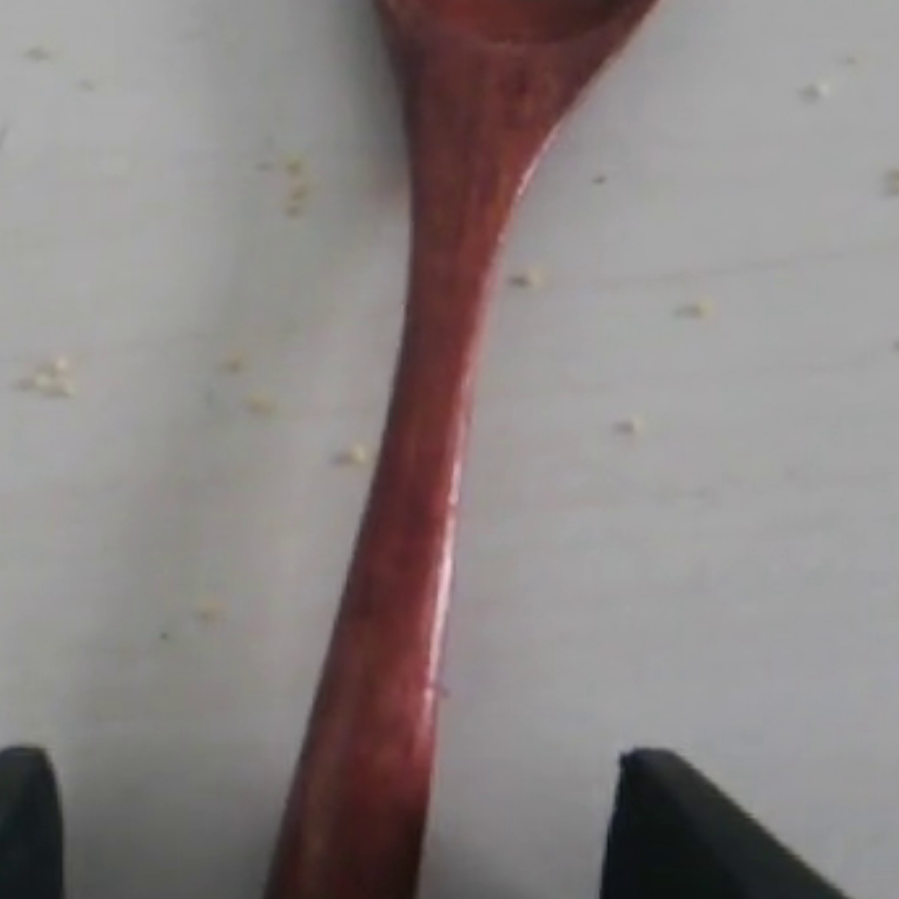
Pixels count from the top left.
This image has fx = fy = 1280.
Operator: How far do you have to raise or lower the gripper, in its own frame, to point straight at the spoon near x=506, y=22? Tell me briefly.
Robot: Approximately 0.072m up.
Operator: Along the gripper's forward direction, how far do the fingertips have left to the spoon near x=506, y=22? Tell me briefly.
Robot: 0.062m from the fingertips.
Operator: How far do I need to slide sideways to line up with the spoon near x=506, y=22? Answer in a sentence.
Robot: It's 0.021m right.
